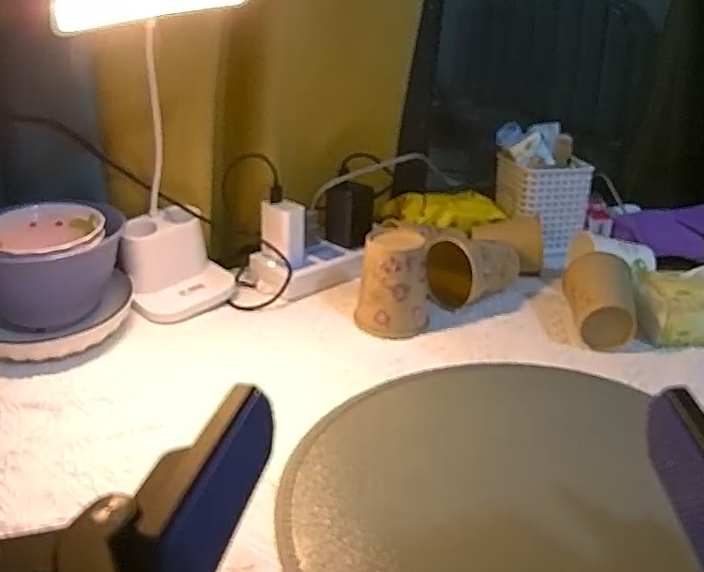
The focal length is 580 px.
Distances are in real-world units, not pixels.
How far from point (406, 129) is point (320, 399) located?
0.399m

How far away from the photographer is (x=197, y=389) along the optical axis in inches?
16.87

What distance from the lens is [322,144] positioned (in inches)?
24.25

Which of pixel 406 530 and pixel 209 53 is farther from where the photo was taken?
pixel 209 53

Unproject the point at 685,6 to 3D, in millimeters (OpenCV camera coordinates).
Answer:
(727, -629, 1007)

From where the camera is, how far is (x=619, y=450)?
35.9 centimetres

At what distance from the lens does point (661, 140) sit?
3.724 feet

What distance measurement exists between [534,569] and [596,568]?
3.6 centimetres

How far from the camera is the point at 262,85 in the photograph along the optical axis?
1.831ft

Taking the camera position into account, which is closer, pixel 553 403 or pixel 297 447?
pixel 297 447

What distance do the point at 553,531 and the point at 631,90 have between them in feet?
3.271

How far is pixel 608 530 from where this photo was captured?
293 mm

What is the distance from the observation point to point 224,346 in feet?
1.606

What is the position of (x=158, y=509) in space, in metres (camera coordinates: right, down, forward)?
(-0.032, 0.036, 0.084)

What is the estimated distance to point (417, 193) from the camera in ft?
2.348

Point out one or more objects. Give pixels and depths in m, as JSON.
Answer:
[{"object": "plain cup", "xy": [469, 269], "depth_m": 0.573}, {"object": "round grey mat", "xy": [488, 540], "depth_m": 0.296}]

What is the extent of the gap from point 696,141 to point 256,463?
1.322m

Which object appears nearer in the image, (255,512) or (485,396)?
(255,512)
